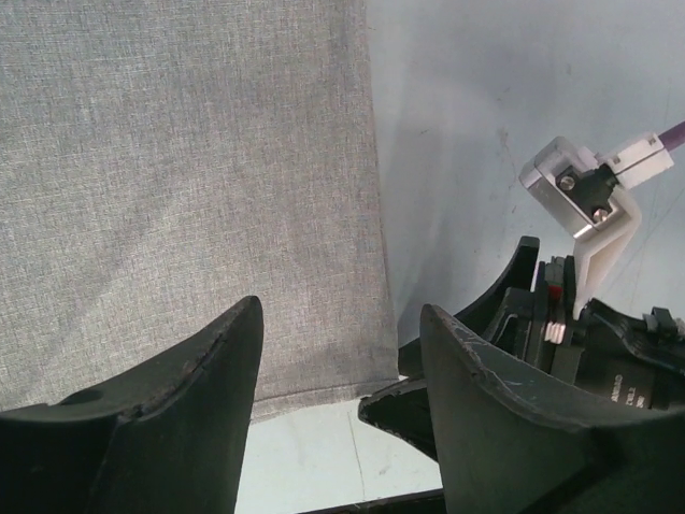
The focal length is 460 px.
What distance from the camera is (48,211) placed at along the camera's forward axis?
0.218 metres

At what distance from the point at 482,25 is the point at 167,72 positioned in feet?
0.629

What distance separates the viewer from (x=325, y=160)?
0.875 feet

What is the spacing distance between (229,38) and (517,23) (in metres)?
0.187

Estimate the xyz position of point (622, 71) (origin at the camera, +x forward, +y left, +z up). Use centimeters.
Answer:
(34.0, -20.7, 13.8)

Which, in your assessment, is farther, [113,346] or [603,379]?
[113,346]

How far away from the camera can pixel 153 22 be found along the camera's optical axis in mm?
220

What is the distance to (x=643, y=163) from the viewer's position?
0.179 m

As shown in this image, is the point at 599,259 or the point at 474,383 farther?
the point at 599,259

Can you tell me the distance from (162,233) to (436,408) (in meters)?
0.175

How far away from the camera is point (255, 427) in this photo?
0.284 metres

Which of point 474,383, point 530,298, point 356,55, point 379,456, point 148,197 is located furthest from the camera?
point 379,456

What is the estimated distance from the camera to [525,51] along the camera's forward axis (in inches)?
11.97

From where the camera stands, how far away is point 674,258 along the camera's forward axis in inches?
16.14

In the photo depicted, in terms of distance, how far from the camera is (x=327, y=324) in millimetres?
289

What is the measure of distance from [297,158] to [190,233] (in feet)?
0.234

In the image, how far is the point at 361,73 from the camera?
0.264m

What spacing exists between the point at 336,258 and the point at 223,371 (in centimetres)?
18.1

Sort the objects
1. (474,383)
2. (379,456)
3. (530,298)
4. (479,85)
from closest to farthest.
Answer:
(474,383) → (530,298) → (479,85) → (379,456)

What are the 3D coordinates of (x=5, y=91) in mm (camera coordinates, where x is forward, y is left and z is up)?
(203, 149, 73)

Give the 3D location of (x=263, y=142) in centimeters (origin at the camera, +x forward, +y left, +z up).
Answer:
(25.1, 4.3, 6.2)

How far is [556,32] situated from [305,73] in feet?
0.598

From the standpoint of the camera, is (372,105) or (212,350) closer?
(212,350)
